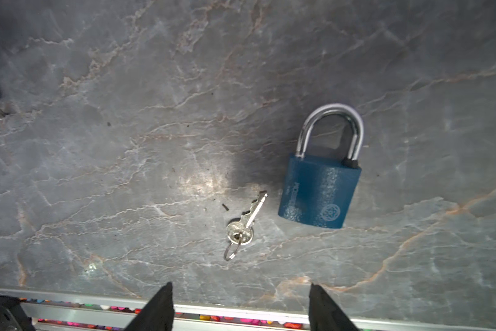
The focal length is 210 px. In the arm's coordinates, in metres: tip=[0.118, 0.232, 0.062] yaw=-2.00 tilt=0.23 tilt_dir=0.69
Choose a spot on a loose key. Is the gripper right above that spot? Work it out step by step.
Loose key: at (246, 221)
Where the gripper would land: (254, 227)
Gap right in the image ≈ -0.005 m
Gap up in the image ≈ 0.004 m
Image right, in the arm's axes = (cos(yaw), sin(yaw)) = (cos(-2.00), sin(-2.00)) = (-0.416, -0.909)
Image up, in the arm's axes = (-sin(yaw), cos(yaw)) = (0.909, -0.416)
Move = gap right * image right + gap up * image up = -0.005 * (-0.416, -0.909) + 0.004 * (0.909, -0.416) = (0.006, 0.003) m
New position = tip + move = (0.118, 0.232) + (0.006, 0.003) = (0.124, 0.235) m
Length of the move = sqrt(0.006^2 + 0.003^2) = 0.007 m
Lined up (within 0.02 m)? 0.007 < 0.02, so yes
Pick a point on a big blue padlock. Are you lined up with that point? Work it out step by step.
Big blue padlock: at (318, 195)
Where the gripper would land: (254, 227)
Gap right in the image ≈ 0.036 m
Gap up in the image ≈ 0.033 m
Image right, in the arm's axes = (cos(yaw), sin(yaw)) = (cos(-2.00), sin(-2.00)) = (-0.416, -0.909)
Image up, in the arm's axes = (-sin(yaw), cos(yaw)) = (0.909, -0.416)
Move = gap right * image right + gap up * image up = 0.036 * (-0.416, -0.909) + 0.033 * (0.909, -0.416) = (0.015, -0.046) m
New position = tip + move = (0.118, 0.232) + (0.015, -0.046) = (0.133, 0.186) m
Length of the move = sqrt(0.015^2 + (-0.046)^2) = 0.048 m
Lined up (within 0.02 m)? 0.048 >= 0.02, so no
